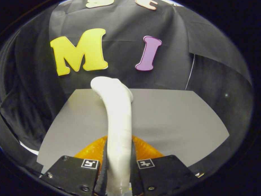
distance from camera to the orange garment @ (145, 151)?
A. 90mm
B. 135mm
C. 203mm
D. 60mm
A
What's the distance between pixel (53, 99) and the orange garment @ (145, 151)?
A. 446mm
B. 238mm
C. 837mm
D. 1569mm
B
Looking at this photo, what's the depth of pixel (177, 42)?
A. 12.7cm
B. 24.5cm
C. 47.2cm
C
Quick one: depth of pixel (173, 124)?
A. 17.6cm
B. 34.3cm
A
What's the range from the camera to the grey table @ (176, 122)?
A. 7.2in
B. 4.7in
A
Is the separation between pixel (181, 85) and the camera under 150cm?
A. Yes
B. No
A
